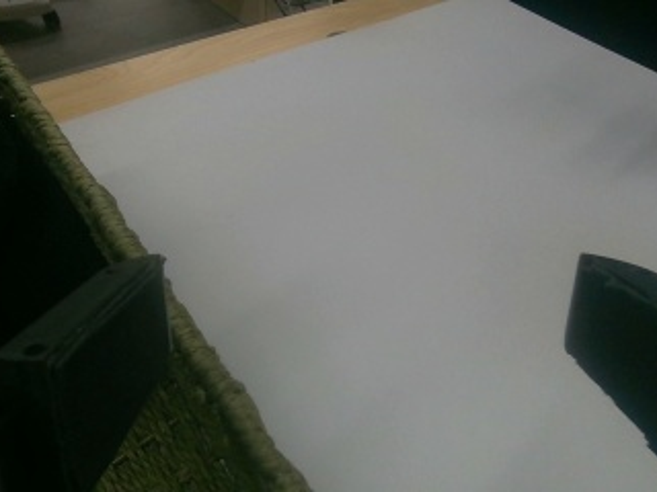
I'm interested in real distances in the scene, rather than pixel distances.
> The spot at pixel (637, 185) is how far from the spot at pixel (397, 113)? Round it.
approx. 8 inches
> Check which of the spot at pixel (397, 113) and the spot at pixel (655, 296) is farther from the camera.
the spot at pixel (397, 113)
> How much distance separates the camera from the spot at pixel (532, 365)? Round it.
approx. 10 inches
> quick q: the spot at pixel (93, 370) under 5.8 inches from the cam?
yep
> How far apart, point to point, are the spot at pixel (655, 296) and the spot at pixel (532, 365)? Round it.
approx. 8 inches
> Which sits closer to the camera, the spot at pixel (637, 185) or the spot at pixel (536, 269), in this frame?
the spot at pixel (536, 269)
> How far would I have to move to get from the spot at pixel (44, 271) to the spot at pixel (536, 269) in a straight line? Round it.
approx. 12 inches
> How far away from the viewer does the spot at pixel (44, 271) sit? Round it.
approx. 7 inches
